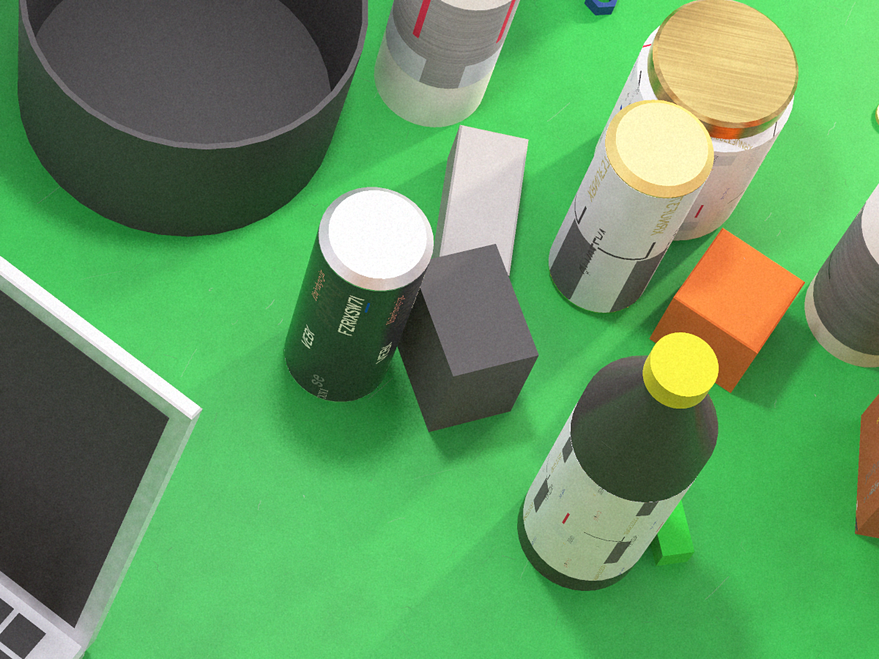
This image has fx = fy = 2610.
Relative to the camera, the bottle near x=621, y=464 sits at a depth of 3.8 ft.
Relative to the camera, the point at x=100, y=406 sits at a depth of 3.6 ft.
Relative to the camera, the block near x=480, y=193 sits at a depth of 4.3 ft.
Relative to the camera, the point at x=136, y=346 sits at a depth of 4.2 ft.
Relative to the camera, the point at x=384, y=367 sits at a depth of 4.2 ft.
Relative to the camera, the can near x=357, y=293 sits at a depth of 3.9 ft.
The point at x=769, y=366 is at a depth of 4.4 ft.
